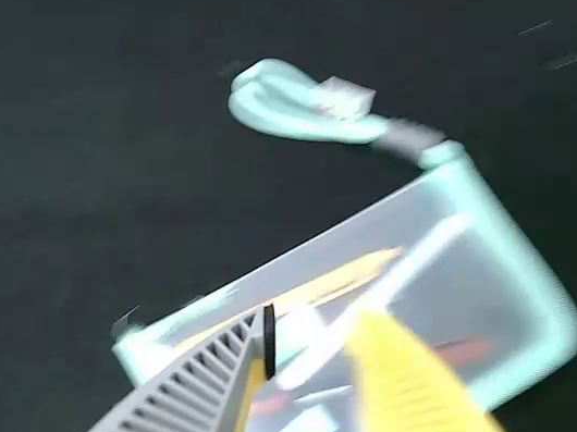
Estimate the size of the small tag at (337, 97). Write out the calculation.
Physical span ≈ 3.3 cm
Endpoints: (319, 91), (370, 109)
Span in the image = sqrt((370 - 319)^2 + (109 - 91)^2) = 54 px
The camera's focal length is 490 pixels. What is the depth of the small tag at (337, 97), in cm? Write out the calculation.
Distance = focal length * physical span / span in the image = 490 * 3.3 / 54 = 29.9 cm
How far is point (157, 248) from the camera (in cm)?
27.8
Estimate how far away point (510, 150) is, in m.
0.292
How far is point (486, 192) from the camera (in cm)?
28.5
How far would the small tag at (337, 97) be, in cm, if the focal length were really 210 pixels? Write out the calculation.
Distance = focal length * physical span / span in the image = 210 * 3.3 / 54 = 12.8 cm
